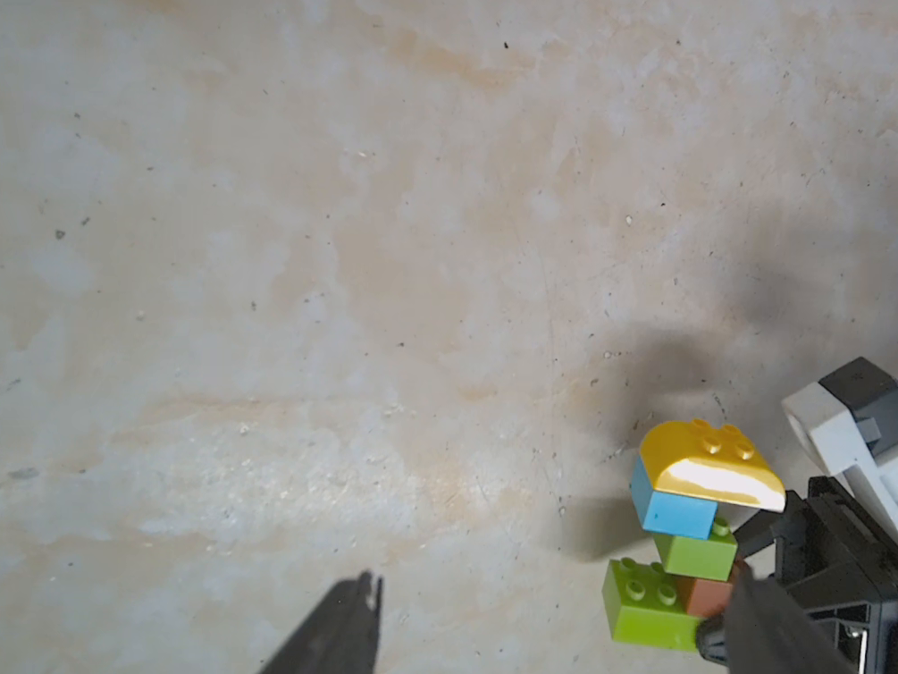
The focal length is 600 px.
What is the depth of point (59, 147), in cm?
18.4
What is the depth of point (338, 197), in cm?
22.6
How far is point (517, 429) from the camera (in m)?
0.284
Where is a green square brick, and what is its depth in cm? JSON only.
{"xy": [687, 556], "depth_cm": 27.8}
